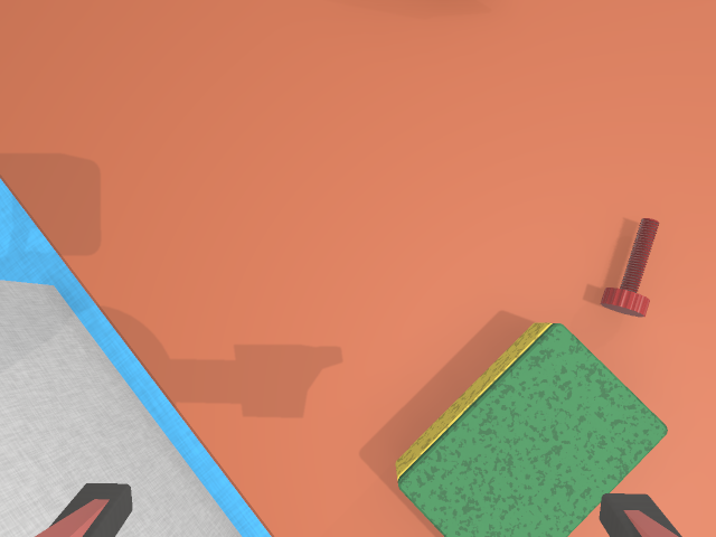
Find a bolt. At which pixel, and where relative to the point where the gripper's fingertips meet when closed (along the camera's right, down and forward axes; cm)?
(632, 275), offset (12.4, -4.7, 13.0)

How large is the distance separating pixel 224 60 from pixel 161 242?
9.8 centimetres

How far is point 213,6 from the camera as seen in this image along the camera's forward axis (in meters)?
0.277

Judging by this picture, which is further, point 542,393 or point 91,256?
point 91,256

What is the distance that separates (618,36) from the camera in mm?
268

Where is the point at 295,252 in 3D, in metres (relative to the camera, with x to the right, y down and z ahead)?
(-0.030, -0.008, 0.263)

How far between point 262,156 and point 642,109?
0.189m

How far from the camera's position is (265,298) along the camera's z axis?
0.859 ft

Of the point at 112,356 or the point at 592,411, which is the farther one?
the point at 112,356

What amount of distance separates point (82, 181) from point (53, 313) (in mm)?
665

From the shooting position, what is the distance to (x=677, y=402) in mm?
251

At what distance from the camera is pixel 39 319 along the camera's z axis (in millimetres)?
789

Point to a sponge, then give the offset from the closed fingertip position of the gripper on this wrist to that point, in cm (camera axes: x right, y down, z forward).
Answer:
(529, 443), offset (6.9, 2.1, 10.4)

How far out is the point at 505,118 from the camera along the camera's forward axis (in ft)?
0.873

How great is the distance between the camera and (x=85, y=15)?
279 mm

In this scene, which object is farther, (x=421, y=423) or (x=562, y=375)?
(x=421, y=423)

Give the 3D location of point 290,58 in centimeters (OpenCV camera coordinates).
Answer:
(-3.4, -10.7, 27.3)

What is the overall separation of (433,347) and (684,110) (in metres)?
0.170

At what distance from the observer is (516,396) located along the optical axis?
0.220 meters
